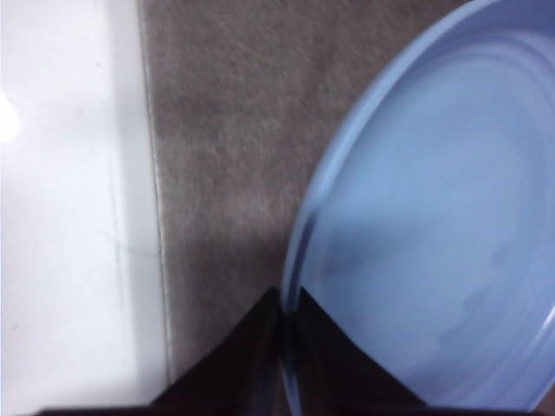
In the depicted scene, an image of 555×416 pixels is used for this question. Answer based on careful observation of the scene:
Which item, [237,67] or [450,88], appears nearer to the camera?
[450,88]

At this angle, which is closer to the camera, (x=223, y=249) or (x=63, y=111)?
(x=63, y=111)

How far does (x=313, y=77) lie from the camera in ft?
0.632

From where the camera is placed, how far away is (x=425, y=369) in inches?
6.75

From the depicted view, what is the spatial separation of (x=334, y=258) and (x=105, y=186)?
96 mm

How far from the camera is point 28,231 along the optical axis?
148 mm

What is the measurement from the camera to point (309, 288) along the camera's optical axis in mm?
132

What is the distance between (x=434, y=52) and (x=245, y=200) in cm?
9.9

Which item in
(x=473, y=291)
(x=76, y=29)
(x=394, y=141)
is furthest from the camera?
(x=473, y=291)

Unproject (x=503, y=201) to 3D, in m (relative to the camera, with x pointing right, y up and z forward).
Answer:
(0.094, 0.002, 0.169)

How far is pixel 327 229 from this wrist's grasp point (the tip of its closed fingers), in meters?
0.027

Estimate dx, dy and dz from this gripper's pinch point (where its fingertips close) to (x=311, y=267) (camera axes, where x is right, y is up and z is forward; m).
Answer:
(0.008, 0.009, 0.008)

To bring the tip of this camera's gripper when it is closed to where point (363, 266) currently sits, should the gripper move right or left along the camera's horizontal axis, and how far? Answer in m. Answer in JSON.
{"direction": "right", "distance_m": 0.028}

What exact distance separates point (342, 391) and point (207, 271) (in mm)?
115

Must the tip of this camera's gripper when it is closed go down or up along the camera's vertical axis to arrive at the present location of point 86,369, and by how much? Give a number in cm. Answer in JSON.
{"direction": "down", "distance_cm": 3.6}

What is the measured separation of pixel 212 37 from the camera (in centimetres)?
17.4

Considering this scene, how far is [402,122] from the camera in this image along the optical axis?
13.1 centimetres

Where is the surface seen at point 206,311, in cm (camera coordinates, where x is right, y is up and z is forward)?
(-3.5, -4.7, 17.6)

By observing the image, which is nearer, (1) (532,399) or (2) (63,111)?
(2) (63,111)

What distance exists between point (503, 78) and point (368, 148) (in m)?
0.061

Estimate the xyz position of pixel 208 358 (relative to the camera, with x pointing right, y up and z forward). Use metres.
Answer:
(-0.016, -0.031, 0.081)

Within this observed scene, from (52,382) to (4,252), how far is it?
0.177 feet

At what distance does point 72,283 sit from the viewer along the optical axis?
0.155 meters

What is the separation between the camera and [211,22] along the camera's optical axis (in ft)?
0.570

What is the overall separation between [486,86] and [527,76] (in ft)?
0.069

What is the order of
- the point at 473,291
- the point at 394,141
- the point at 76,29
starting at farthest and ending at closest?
the point at 473,291
the point at 76,29
the point at 394,141

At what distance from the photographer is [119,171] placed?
0.160 metres
